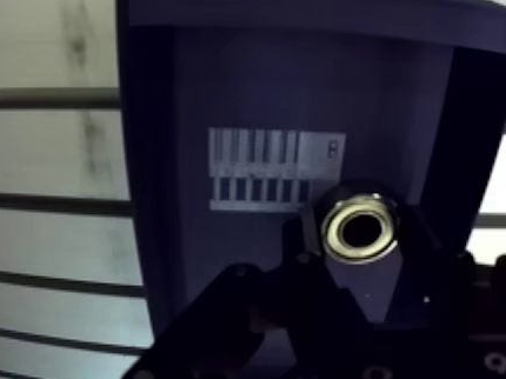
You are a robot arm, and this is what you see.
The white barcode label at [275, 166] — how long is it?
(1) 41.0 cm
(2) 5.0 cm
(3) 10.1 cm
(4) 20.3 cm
2
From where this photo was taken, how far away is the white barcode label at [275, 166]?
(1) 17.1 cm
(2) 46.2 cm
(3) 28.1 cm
1
